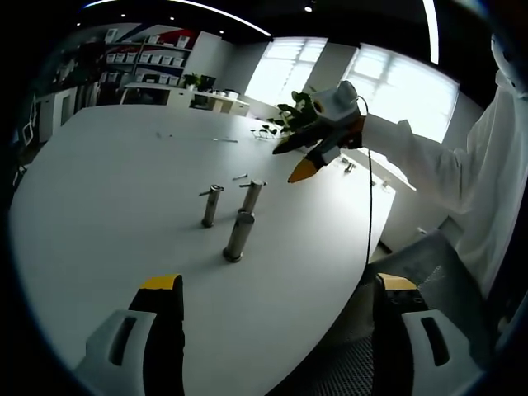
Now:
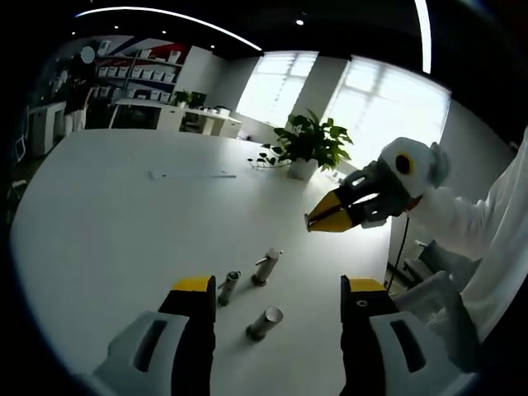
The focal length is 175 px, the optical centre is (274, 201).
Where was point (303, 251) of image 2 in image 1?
[294, 201]
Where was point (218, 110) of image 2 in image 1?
[226, 93]
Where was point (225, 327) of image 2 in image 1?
[205, 246]
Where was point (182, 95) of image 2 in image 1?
[191, 78]
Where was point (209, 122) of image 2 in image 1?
[218, 104]
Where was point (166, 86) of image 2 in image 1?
[175, 70]
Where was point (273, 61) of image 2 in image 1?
[282, 46]
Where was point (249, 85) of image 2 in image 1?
[258, 69]
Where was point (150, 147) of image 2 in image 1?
[159, 117]
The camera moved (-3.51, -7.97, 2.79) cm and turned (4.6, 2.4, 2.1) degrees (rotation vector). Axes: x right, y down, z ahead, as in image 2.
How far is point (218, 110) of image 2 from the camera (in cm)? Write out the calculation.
Match in image 1: (226, 93)
Lens distortion: too large to triangulate
Estimated depth ≈ 335.2 cm
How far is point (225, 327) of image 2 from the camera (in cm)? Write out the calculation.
Match in image 1: (205, 246)
Lens distortion: too large to triangulate
Estimated depth ≈ 17.0 cm
